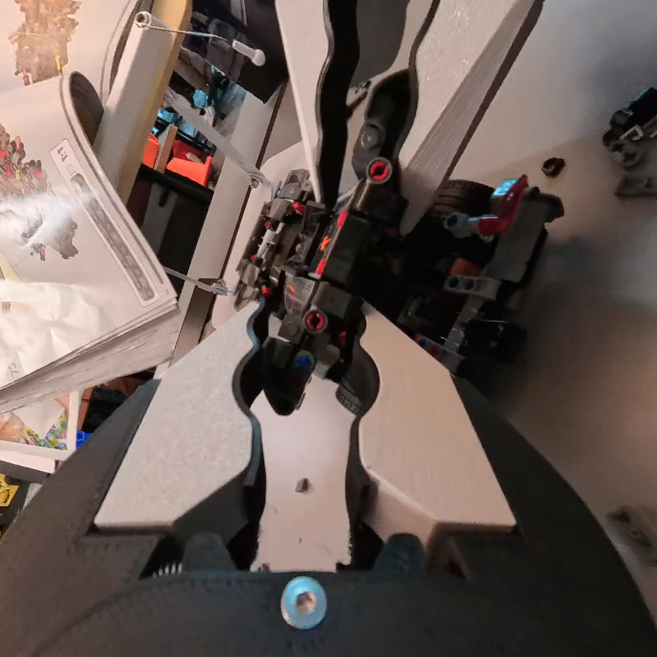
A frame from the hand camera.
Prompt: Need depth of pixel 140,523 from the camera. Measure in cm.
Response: 5.9 cm.

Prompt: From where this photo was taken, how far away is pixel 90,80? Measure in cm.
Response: Pixel 90,80 sits about 28.6 cm away.

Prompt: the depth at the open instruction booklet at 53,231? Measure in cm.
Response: It's 24.9 cm away.

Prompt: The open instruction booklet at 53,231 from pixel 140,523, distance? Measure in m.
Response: approx 0.265 m

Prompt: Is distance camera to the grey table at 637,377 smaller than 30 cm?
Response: Yes

